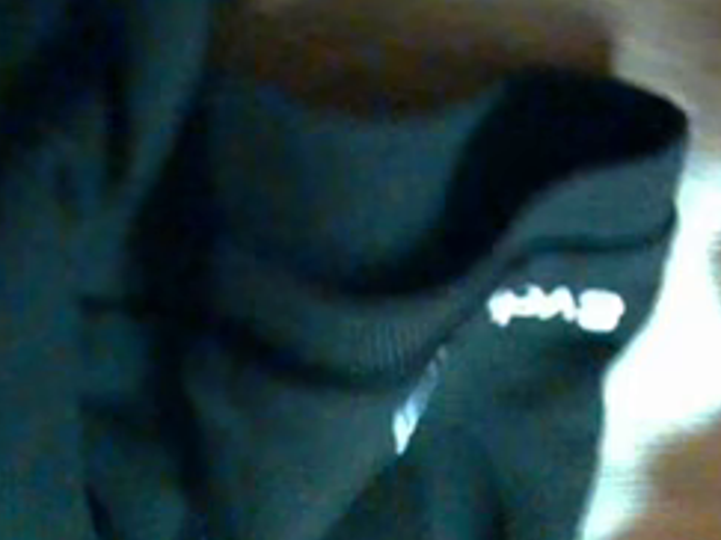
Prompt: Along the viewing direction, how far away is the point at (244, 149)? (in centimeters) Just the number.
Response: 13.2

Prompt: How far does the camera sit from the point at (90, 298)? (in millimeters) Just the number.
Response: 138

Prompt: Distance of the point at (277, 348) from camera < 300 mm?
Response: yes

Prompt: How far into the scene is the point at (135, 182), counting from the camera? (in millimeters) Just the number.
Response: 135

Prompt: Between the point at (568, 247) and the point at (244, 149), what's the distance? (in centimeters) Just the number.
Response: 5.0

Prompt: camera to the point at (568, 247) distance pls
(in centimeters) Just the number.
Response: 14.5

